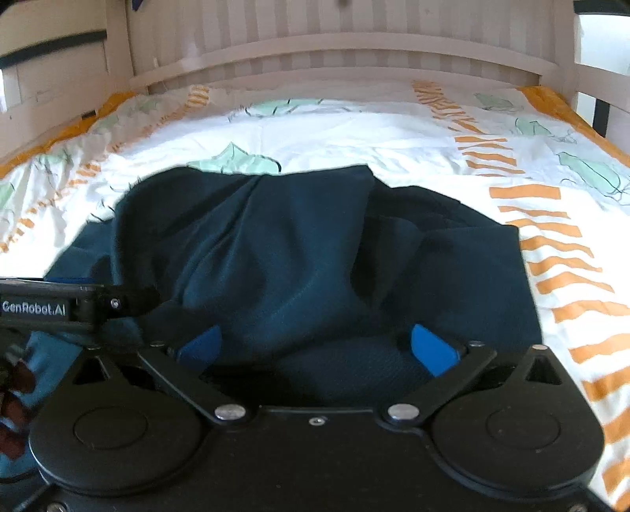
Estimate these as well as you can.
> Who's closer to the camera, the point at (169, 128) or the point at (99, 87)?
The point at (169, 128).
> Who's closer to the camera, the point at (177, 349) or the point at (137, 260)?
The point at (177, 349).
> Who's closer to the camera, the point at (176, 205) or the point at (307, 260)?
The point at (307, 260).
